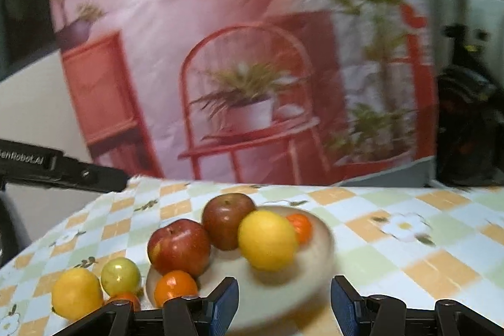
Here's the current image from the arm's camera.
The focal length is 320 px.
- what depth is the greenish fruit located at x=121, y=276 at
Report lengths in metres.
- roughly 0.287 m
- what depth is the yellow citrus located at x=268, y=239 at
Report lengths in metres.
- roughly 0.280 m
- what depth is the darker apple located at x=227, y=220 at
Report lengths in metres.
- roughly 0.326 m
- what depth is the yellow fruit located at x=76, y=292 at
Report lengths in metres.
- roughly 0.262 m
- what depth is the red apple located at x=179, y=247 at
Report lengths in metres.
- roughly 0.285 m
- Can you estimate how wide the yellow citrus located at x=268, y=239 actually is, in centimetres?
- roughly 5.7 cm
